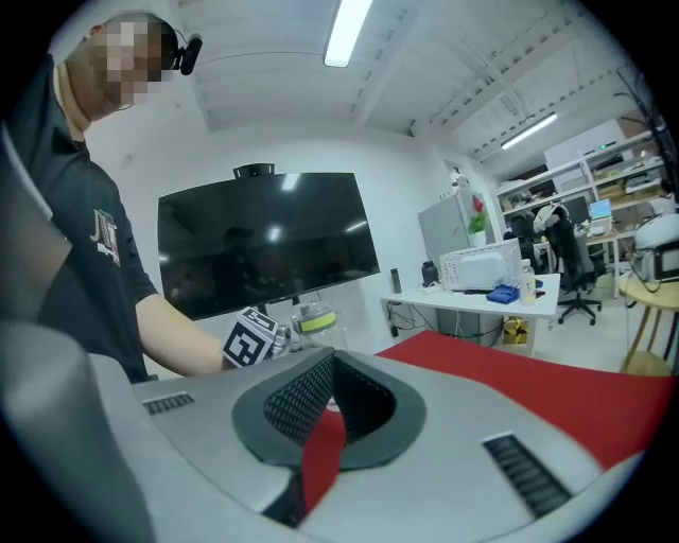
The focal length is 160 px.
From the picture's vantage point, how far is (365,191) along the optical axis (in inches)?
60.18

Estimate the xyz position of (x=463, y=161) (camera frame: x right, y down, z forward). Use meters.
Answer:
(2.632, -2.218, 2.394)

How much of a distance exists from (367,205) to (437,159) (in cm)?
148.5

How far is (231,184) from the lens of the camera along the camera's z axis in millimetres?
723

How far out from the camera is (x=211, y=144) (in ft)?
3.429

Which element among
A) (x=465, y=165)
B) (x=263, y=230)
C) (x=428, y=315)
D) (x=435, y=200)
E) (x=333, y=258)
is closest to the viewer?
(x=263, y=230)

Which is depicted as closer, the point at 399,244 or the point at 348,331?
the point at 348,331

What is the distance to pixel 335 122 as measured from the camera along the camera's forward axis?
151.5 cm

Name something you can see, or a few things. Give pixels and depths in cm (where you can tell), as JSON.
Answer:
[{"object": "bottle", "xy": [310, 323]}, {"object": "large dark screen", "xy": [264, 241], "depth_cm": 78.2}]

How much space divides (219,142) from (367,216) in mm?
1633

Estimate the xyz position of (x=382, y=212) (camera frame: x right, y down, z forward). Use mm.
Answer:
(491, -590, 1574)

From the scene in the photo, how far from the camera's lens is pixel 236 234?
72.4 centimetres

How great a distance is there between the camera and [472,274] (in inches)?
28.60

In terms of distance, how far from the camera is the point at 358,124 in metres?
1.624

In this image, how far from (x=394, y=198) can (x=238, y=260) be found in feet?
5.403

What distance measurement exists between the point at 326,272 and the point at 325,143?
1.441 meters

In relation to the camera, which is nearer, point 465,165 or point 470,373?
point 470,373

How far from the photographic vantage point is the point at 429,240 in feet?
4.848
